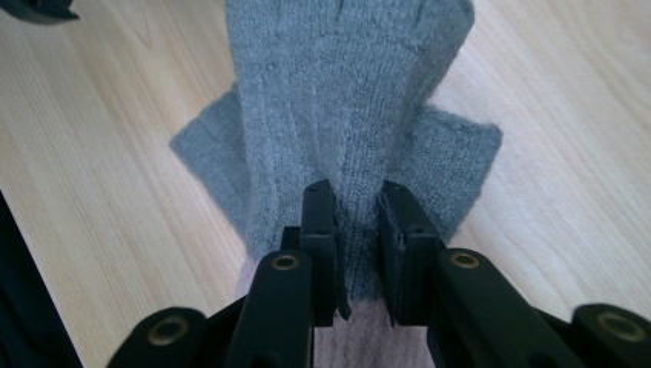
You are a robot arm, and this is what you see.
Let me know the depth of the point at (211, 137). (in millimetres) Depth: 189 millimetres.
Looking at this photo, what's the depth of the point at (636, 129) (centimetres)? It's roughly 17.5 centimetres from the lens.
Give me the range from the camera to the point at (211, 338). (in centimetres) 5.9 centimetres, roughly.
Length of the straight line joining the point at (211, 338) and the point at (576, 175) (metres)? About 0.196 metres apart.
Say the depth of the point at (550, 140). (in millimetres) Looks like 178 millimetres.
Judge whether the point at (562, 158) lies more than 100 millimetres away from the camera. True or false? True.
